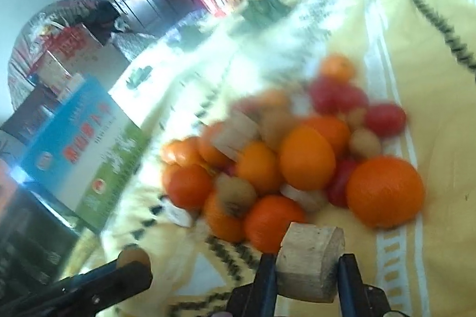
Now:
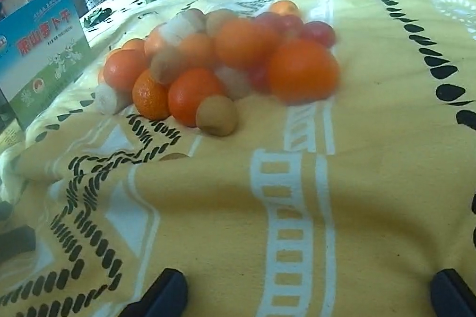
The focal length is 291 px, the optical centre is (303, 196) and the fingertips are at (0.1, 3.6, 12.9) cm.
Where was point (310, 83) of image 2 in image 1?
[396, 213]
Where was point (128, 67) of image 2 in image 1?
[192, 189]
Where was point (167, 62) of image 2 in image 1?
[235, 200]
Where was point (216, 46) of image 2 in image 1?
[282, 165]
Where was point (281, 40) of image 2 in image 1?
[349, 131]
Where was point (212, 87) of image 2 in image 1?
[288, 217]
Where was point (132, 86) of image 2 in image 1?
[201, 205]
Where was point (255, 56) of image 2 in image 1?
[329, 175]
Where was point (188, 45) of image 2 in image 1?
[250, 163]
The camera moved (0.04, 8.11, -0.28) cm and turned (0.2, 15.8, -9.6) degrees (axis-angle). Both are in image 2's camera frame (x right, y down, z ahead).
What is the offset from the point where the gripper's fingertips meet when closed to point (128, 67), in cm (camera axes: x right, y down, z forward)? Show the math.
In image 1: (192, 189)
Lens distortion: too large to triangulate
Estimated depth: about 18.8 cm
Right of the camera: about -14.2 cm
Down from the camera: about -10.4 cm
From the fingertips = (right, down, depth) - fingertips = (-14.2, -10.4, 18.8) - (0.1, 3.6, 12.9) = (-14.3, -14.0, 5.9) cm
Between the fingers? no
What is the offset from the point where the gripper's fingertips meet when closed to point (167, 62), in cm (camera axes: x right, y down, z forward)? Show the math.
In image 1: (235, 200)
Lens distortion: too large to triangulate
Estimated depth: about 16.4 cm
Right of the camera: about -9.0 cm
Down from the camera: about -8.9 cm
From the fingertips = (right, down, depth) - fingertips = (-9.0, -8.9, 16.4) - (0.1, 3.6, 12.9) = (-9.1, -12.5, 3.5) cm
Between the fingers? no
